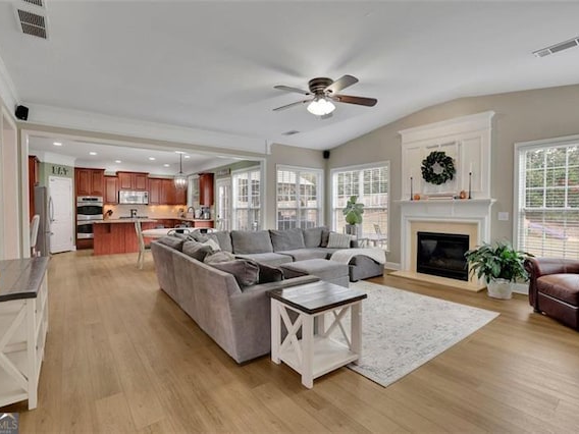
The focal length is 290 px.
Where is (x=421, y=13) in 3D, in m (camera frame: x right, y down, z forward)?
(1.14, -1.77, 2.56)

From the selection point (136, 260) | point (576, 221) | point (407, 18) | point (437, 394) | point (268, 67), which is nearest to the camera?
point (437, 394)

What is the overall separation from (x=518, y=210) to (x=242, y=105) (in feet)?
14.9

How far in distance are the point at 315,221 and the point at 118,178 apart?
6735 millimetres

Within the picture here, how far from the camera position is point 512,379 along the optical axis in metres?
2.28

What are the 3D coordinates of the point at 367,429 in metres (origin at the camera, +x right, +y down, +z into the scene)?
(0.46, 1.26, 1.74)

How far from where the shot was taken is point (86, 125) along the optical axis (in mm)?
4401

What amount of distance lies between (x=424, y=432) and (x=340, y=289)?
1.09m

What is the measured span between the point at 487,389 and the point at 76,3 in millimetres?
4193

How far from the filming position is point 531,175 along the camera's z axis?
14.8 ft

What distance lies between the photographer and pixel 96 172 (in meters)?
8.95

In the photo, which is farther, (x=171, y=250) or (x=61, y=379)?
(x=171, y=250)

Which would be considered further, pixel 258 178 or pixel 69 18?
pixel 258 178

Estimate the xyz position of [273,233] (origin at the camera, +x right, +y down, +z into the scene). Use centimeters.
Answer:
(-32, 34, 579)

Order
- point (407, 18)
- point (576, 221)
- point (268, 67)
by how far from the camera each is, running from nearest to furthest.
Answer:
1. point (407, 18)
2. point (268, 67)
3. point (576, 221)

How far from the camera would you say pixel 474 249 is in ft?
16.1

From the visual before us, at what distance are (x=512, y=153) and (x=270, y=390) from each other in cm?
492

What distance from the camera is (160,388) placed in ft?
6.88

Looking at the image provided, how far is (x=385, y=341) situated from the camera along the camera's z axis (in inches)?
113

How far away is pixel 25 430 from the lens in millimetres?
1649

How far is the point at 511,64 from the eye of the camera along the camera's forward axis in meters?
3.69

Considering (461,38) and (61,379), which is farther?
(461,38)

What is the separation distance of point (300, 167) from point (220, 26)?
4730mm
